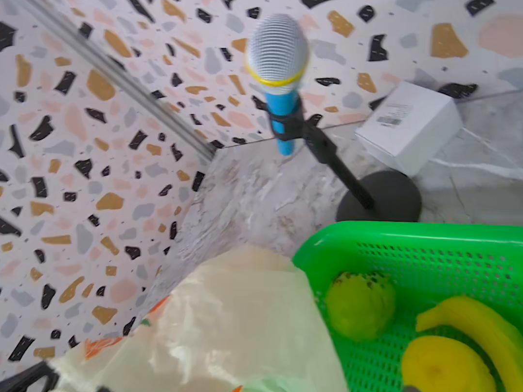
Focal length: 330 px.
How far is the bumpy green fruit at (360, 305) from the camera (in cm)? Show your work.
True span ≈ 6.5 cm
Edge pixels: (360, 273), (360, 341)
Span in the image = 341 - 273 = 68 px
Distance = focal length * true span / span in the image = 330 * 6.5 / 68 = 31.5 cm
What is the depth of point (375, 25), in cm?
42.5
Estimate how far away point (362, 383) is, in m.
0.35
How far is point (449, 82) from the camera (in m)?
0.45
